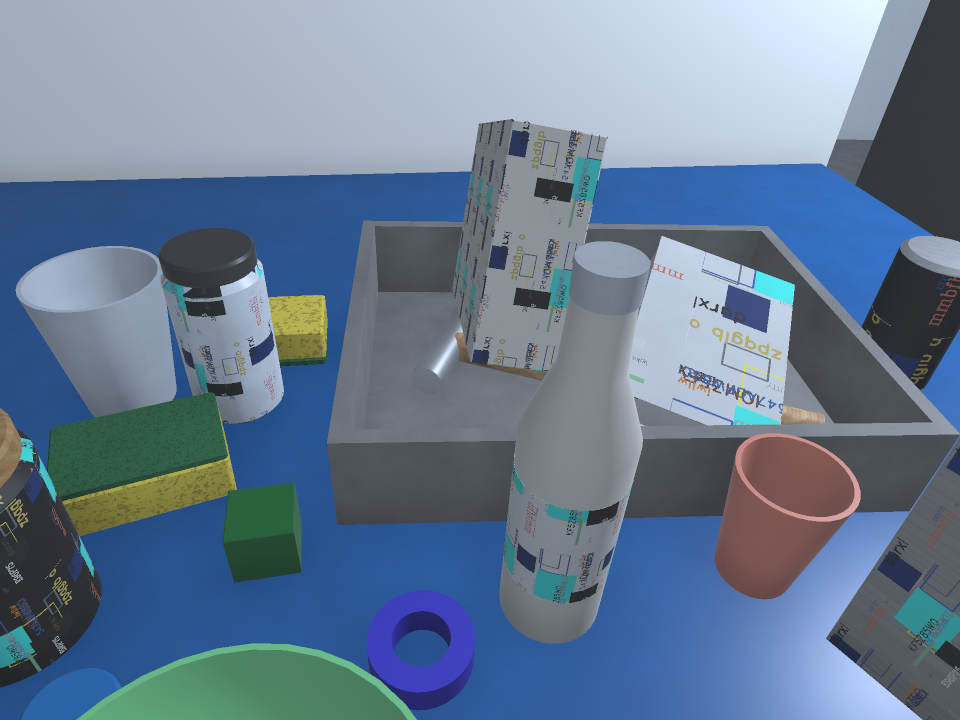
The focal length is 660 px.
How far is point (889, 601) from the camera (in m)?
0.34
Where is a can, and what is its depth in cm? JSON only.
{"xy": [918, 306], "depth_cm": 52.9}
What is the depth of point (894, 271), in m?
0.54
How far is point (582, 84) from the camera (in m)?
0.89
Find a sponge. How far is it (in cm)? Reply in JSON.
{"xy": [140, 462], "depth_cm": 42.0}
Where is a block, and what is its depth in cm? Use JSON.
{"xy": [263, 532], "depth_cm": 38.2}
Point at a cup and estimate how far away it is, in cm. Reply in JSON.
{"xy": [774, 533], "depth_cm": 36.4}
